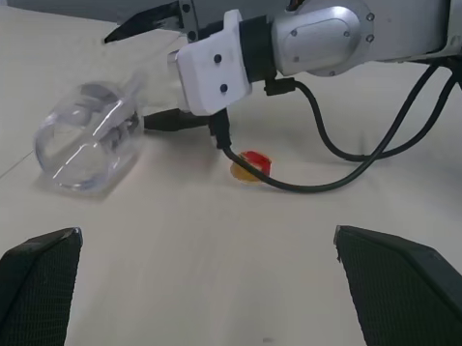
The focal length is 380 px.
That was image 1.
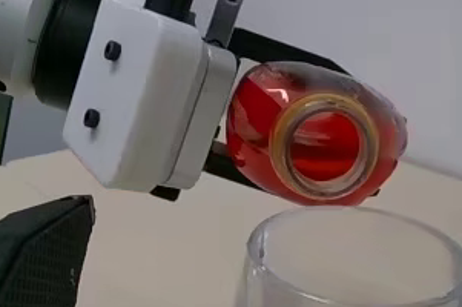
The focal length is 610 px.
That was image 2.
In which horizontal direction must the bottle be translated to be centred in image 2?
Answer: Left
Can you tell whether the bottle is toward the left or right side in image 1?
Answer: Left
